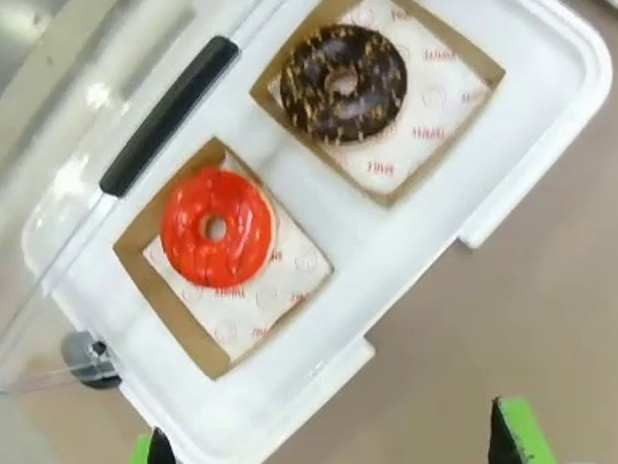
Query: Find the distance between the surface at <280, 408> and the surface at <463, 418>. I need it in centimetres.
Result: approximately 13.8 centimetres
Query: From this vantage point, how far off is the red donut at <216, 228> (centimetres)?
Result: approximately 43.4 centimetres
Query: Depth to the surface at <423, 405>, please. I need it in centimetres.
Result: approximately 41.4 centimetres
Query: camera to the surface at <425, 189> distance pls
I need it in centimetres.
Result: approximately 41.2 centimetres
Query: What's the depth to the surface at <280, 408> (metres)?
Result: approximately 0.428 metres
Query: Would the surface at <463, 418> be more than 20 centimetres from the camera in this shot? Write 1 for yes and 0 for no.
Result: 1
